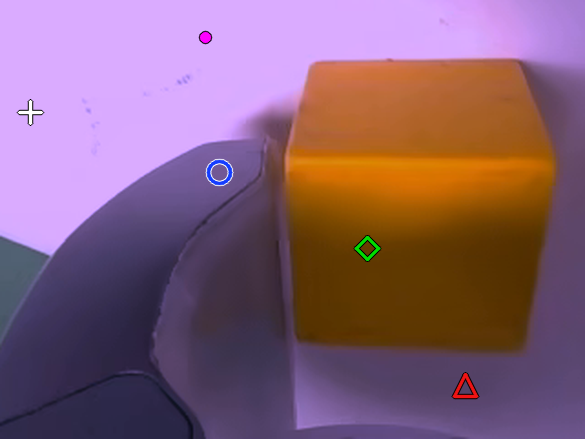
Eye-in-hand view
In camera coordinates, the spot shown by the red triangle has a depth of 187 mm.
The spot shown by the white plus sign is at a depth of 156 mm.
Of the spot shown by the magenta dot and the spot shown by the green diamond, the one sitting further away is the spot shown by the magenta dot.
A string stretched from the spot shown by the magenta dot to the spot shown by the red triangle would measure 111 mm.
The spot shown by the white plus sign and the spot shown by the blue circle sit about 68 mm from each other.
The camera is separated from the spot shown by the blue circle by 110 mm.
